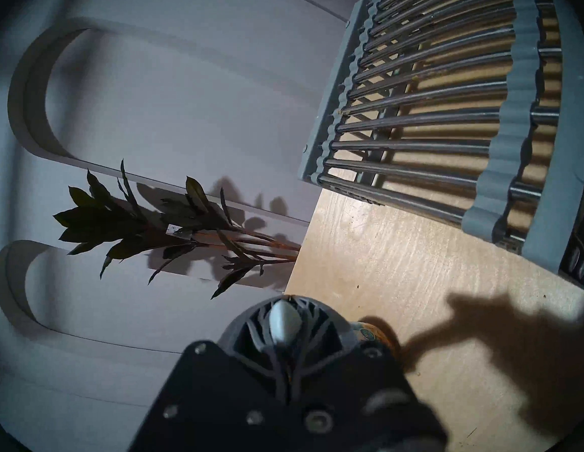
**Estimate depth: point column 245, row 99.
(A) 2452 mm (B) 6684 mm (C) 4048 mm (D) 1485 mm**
(D) 1485 mm

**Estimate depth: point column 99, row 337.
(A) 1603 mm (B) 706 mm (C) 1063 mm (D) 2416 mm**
(A) 1603 mm

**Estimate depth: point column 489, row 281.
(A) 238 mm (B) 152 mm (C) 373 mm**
(B) 152 mm

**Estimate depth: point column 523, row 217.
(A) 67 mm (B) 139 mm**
(B) 139 mm

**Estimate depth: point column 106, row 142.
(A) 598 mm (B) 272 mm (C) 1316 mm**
(C) 1316 mm

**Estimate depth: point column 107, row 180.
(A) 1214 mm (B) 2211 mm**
(A) 1214 mm

